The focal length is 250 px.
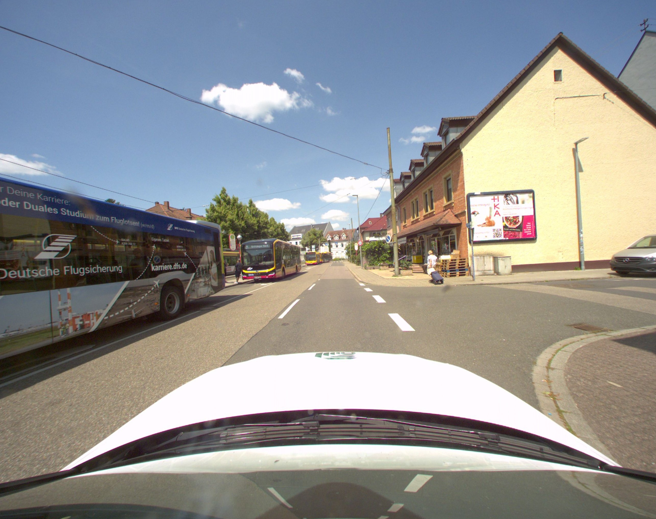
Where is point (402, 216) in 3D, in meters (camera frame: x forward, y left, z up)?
(27.22, -8.23, 4.66)

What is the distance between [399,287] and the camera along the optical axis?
38.5ft

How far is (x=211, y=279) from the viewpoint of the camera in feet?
30.2

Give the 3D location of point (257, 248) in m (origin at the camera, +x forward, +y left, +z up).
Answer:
(18.26, 5.15, 0.81)

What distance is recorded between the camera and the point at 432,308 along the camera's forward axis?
6.74 m

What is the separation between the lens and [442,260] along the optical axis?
14.8 meters

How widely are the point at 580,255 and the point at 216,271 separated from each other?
19082mm

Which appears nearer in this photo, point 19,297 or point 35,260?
point 19,297

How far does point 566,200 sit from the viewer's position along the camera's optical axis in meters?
13.9

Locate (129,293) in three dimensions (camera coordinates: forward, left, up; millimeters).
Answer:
(5613, 4433, -749)

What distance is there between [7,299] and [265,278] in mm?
18334

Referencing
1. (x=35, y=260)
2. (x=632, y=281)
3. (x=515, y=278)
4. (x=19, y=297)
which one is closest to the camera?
(x=19, y=297)

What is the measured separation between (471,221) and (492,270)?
3.33 m

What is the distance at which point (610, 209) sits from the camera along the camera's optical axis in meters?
13.9

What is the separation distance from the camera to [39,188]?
4.11m

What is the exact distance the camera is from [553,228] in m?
13.9

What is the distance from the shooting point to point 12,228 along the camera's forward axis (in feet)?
17.7

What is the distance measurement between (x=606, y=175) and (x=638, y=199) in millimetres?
2246

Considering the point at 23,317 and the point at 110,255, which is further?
the point at 110,255

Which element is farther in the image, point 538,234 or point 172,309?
point 538,234

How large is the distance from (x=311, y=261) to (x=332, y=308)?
155ft

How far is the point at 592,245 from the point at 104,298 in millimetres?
21424

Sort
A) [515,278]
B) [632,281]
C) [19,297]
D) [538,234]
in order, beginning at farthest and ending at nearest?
[538,234]
[515,278]
[632,281]
[19,297]
